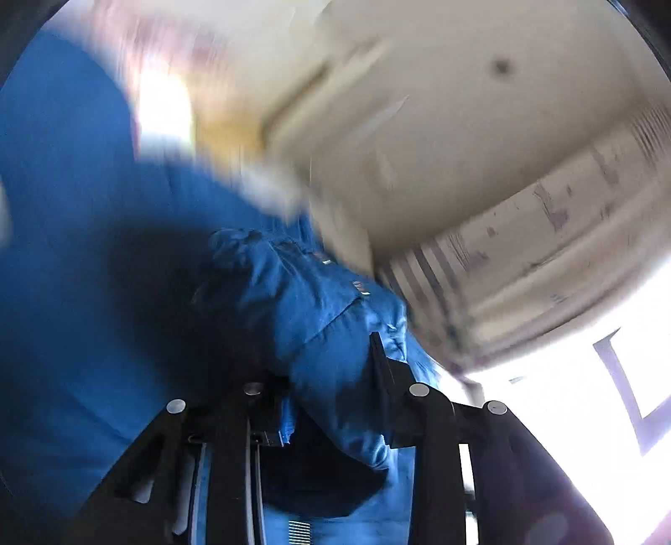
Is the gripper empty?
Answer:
No, it is closing around some blue fabric.
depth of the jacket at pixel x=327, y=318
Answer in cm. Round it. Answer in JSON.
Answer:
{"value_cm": 11}
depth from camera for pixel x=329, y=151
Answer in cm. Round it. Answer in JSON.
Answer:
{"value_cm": 92}
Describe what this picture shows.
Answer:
A black gripper is around a bunched part of a padded blue garment, seen from close up. Behind it are a pale ceiling, a patterned window covering and a very bright window. The view is tilted, and the background is blurry.
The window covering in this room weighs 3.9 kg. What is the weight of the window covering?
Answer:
The window covering weighs 3.9 kg.
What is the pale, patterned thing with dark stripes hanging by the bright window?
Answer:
A curtain or blind
